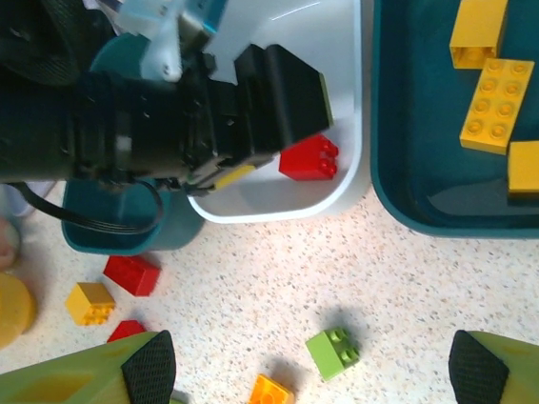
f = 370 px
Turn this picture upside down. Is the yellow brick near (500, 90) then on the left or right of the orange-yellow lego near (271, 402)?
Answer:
left
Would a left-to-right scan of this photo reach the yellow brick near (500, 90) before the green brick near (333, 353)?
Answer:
no
